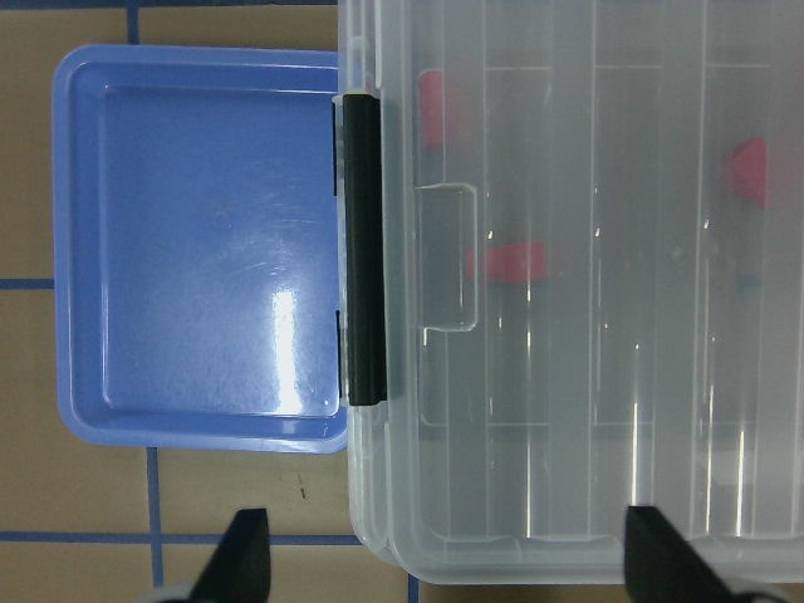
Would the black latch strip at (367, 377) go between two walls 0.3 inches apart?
no
